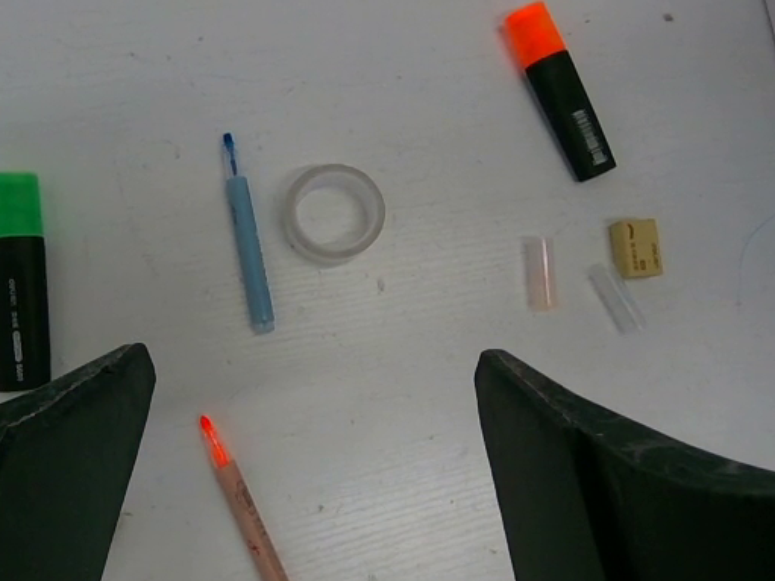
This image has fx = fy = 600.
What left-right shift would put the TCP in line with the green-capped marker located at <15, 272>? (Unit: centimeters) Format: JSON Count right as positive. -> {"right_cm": -14.5}
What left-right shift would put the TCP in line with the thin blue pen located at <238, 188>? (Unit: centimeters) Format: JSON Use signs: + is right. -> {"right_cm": -4.4}
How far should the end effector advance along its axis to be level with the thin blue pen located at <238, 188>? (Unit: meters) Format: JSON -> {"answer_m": 0.153}
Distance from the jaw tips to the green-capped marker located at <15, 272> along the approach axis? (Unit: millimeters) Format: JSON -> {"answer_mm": 102}
